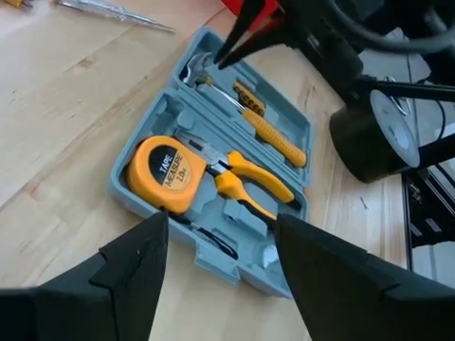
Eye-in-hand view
Hey, is the yellow tape measure seen at (169, 174) at most 0.2 m away from the gripper's fingertips if you measure in a straight line? (Y/N) -> Y.
If the gripper's fingertips can travel only 0.3 m, is the case seen at (220, 248) out of reach? (Y/N) -> N.
